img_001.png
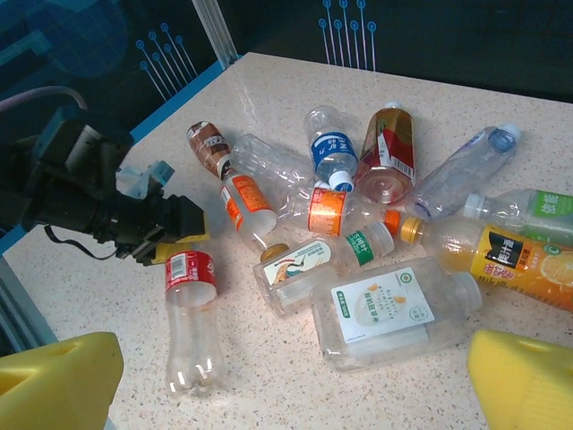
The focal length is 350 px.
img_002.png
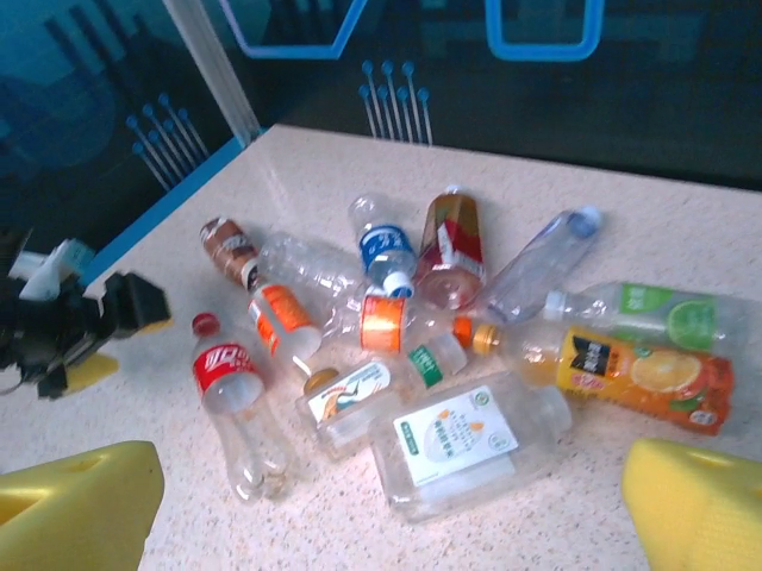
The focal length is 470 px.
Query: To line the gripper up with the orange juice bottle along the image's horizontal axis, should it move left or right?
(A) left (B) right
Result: (B) right
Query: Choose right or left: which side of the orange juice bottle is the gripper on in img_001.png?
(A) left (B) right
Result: (A) left
